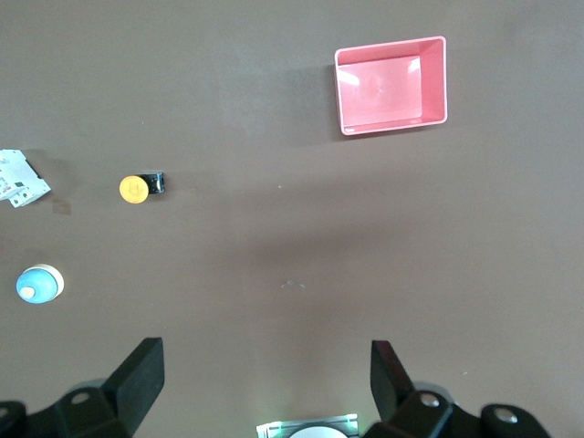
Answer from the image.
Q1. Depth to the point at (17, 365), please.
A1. Approx. 64.3 cm.

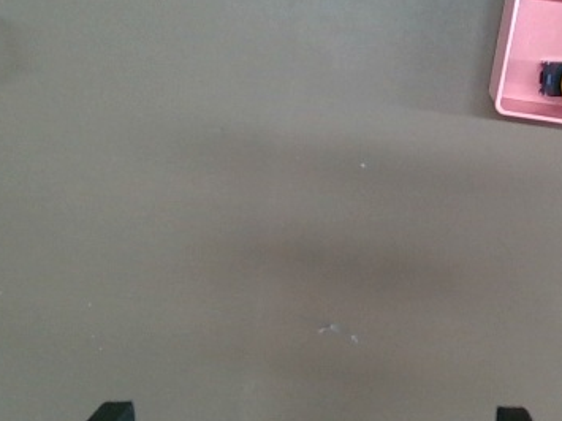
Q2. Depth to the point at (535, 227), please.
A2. Approx. 55.9 cm.

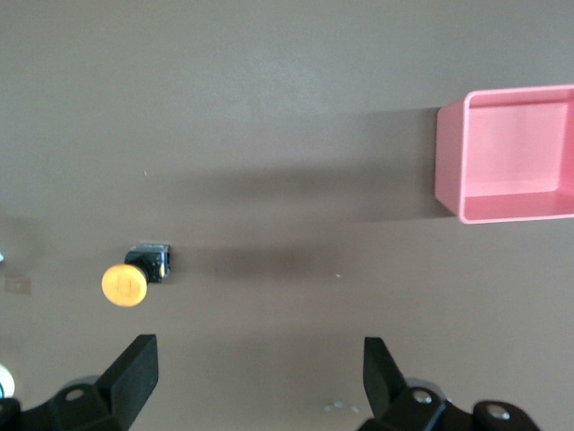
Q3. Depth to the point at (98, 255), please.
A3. Approx. 37.8 cm.

